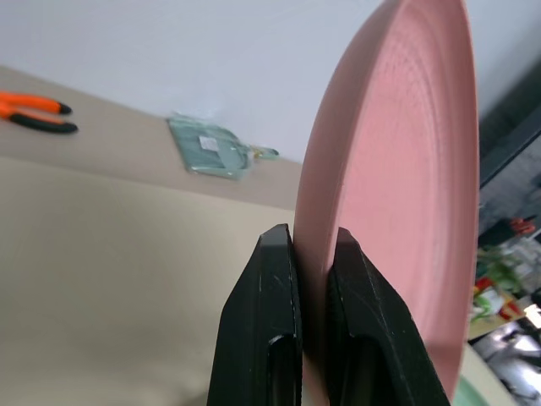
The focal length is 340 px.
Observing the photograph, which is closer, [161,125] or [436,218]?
[436,218]

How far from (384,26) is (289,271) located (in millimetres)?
64

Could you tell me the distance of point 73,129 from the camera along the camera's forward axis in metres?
0.406

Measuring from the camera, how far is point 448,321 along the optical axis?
20.5cm

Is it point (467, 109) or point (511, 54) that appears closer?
point (467, 109)

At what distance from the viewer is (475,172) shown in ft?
0.705

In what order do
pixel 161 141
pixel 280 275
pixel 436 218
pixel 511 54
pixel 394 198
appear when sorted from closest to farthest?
pixel 280 275 < pixel 394 198 < pixel 436 218 < pixel 161 141 < pixel 511 54

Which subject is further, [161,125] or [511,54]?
[511,54]

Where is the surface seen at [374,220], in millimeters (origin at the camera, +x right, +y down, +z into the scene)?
(47, 7, 151)

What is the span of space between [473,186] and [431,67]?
0.093 metres

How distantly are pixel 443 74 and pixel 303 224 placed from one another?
0.151 meters

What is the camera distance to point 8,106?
1.191ft

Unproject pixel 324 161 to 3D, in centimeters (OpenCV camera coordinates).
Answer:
(1.2, -1.0, 7.4)

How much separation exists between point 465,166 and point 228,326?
0.686ft

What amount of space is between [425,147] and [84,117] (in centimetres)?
43.3

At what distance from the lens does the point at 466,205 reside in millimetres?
220

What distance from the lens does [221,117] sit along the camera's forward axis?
626 mm

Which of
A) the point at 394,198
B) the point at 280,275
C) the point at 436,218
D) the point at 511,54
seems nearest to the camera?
the point at 280,275

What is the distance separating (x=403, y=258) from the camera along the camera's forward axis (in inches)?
7.57

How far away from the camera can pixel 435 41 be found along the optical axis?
0.512 ft

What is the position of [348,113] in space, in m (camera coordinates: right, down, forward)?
(0.017, -0.020, 0.072)

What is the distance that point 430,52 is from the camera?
16.0 centimetres

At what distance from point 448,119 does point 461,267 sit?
9.7 centimetres
